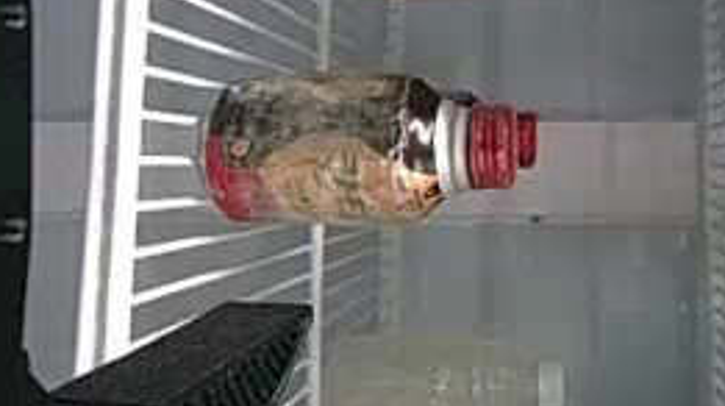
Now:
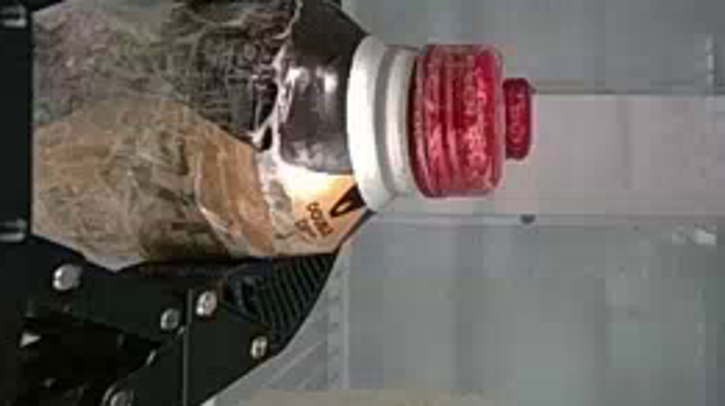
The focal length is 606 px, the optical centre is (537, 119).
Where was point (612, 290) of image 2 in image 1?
[602, 275]
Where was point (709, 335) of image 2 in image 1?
[679, 310]
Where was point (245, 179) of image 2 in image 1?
[384, 176]
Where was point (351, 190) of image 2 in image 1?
[435, 184]
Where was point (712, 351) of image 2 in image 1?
[682, 323]
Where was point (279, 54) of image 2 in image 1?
[401, 111]
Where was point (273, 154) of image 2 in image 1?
[399, 163]
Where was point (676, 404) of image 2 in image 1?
[653, 365]
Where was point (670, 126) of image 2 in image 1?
[647, 145]
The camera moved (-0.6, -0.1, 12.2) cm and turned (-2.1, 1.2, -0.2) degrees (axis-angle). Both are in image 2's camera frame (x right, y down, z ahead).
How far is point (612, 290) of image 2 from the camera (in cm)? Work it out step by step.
Match in image 1: (602, 275)
Lens distortion: small
With the camera's turn undone = (602, 275) rotated by (2.1, -1.2, 0.2) degrees = (588, 251)
Parallax in y = 251 − 290 = -39 px
Pixels from centre = 251 − 119 = 132 px
Depth = (focal length × move down − pixels from centre × move ahead) ÷ parallax = (606 × (-0.1) − 132 × 12.2) ÷ (-39) = (-60.6 − 1610.4) ÷ (-39) = -1671 ÷ (-39) = 42.8 cm
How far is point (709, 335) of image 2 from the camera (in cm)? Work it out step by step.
Match in image 1: (679, 310)
Lens distortion: small
With the camera's turn undone = (679, 310) rotated by (2.1, -1.2, 0.2) degrees = (664, 285)
Parallax in y = 285 − 335 = -50 px
Pixels from centre = 285 − 119 = 166 px
Depth = (focal length × move down − pixels from centre × move ahead) ÷ parallax = (606 × (-0.1) − 166 × 12.2) ÷ (-50) = (-60.6 − 2025.2) ÷ (-50) = -2085.8 ÷ (-50) = 41.7 cm
